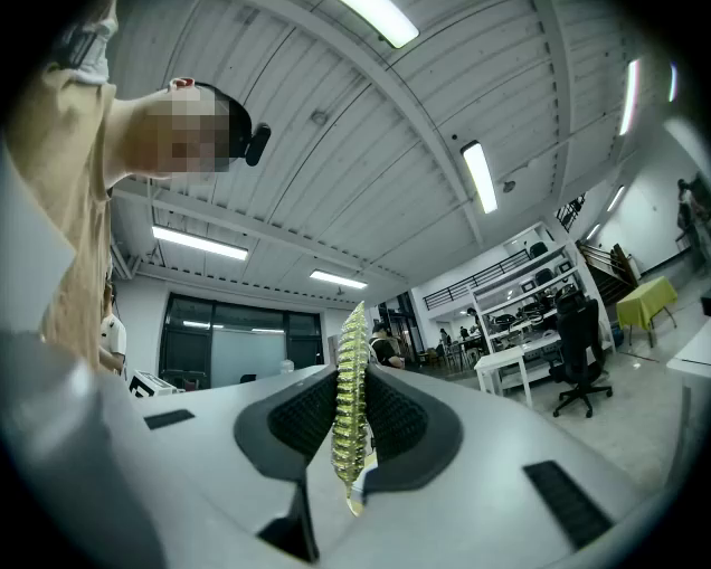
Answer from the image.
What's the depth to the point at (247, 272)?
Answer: It's 114.5 in away.
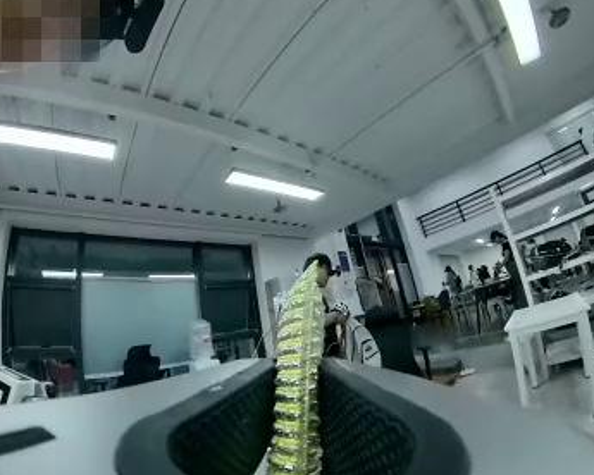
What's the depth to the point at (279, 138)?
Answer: It's 101.9 in away.
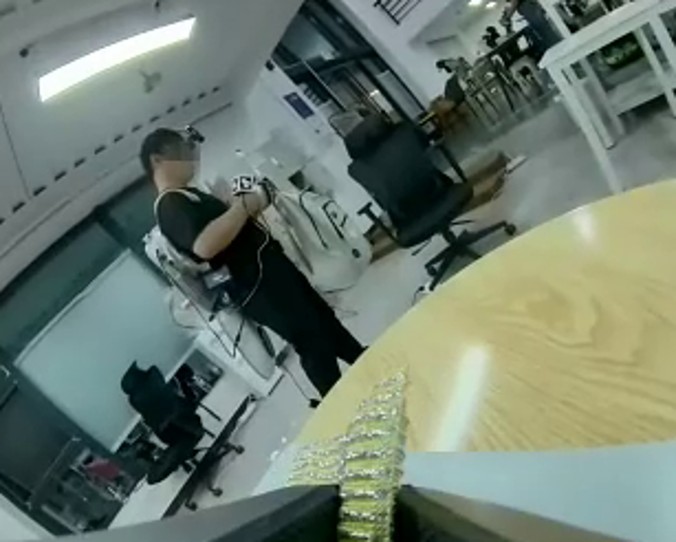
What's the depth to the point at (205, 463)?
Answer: It's 97.5 in away.
